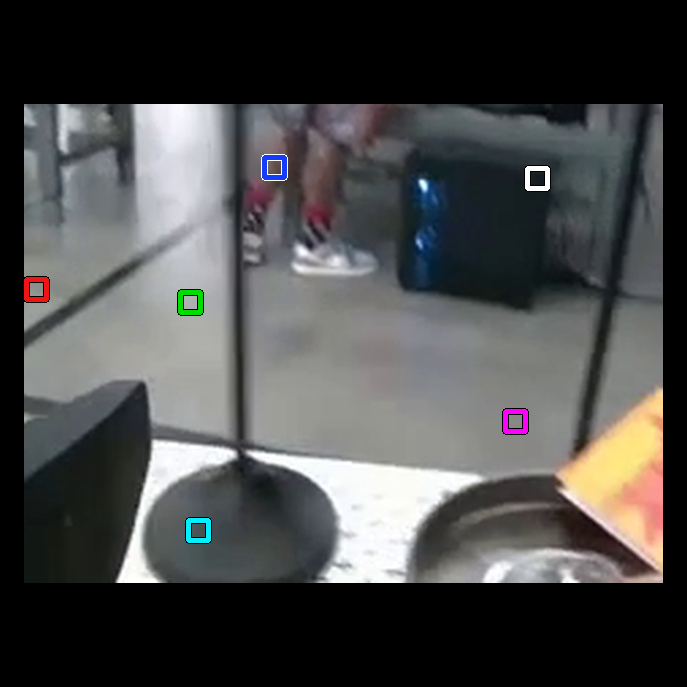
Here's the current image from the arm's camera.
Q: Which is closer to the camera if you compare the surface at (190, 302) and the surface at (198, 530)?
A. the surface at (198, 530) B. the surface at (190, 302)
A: A
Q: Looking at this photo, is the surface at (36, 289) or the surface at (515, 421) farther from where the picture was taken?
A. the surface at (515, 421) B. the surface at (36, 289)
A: B
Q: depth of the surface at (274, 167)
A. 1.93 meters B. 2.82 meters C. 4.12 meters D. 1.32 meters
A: B
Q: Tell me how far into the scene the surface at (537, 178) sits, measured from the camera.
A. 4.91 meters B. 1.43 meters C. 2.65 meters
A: C
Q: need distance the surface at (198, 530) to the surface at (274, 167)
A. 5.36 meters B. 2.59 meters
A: B
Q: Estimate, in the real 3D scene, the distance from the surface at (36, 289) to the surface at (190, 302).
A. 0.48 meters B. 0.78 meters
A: A
